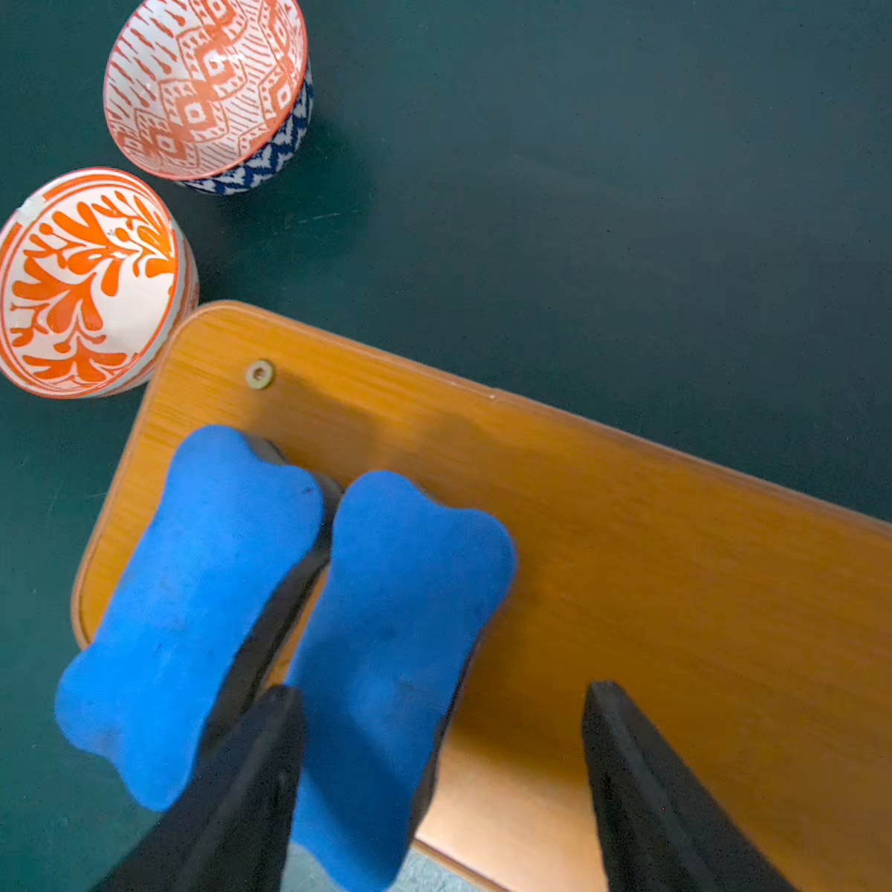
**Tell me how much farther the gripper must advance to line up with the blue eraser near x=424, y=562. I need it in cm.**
1.5 centimetres

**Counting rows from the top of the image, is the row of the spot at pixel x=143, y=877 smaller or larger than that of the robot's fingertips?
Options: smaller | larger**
larger

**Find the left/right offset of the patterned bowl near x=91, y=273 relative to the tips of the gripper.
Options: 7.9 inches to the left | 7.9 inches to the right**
7.9 inches to the left

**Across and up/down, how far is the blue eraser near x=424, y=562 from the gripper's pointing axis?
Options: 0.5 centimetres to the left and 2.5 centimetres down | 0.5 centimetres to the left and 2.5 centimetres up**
0.5 centimetres to the left and 2.5 centimetres up

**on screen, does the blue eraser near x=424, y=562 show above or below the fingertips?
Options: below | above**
above

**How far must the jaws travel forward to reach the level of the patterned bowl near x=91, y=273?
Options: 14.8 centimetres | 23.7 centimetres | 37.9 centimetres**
23.7 centimetres

